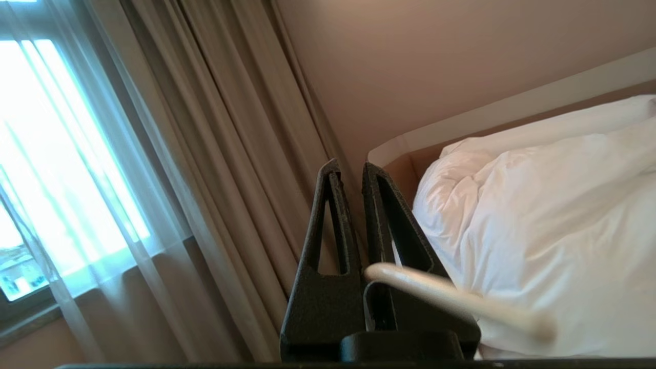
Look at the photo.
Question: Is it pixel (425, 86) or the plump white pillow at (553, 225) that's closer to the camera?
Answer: The plump white pillow at (553, 225).

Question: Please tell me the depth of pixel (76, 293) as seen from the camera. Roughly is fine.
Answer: 124 cm.

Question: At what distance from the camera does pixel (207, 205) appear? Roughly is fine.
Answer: 154 cm.

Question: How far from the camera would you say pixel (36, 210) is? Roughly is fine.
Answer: 123 cm.

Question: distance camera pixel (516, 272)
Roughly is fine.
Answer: 80 cm.

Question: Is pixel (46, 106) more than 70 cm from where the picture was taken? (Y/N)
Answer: Y.

